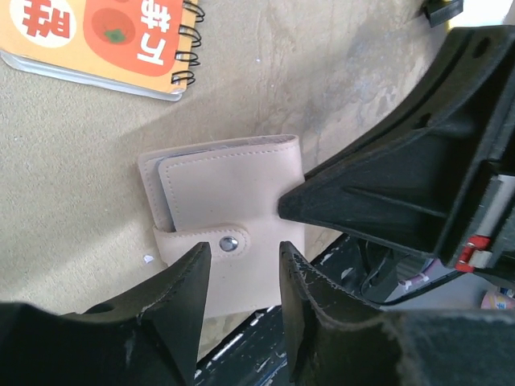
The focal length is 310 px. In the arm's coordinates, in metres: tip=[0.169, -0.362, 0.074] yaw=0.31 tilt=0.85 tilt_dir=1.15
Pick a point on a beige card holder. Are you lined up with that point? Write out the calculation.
Beige card holder: pixel (213, 192)
Going straight down, the gripper lands at: (217, 233)
Offset right in the image ≈ -0.001 m
Offset up in the image ≈ 0.022 m
Image right, in the arm's axes = (cos(yaw), sin(yaw)) = (cos(0.31), sin(0.31)) = (0.952, 0.305)
Image up, in the arm's axes = (-sin(yaw), cos(yaw)) = (-0.305, 0.952)
Move = offset right × image right + offset up × image up = -0.001 × (0.952, 0.305) + 0.022 × (-0.305, 0.952) = (-0.008, 0.021) m
New position = tip + move = (0.169, -0.362) + (-0.008, 0.021) = (0.161, -0.341) m
Length of the move = √((-0.008)² + 0.021²) = 0.022 m
Lined up (within 0.02 m)? 0.022 ≥ 0.02, so no
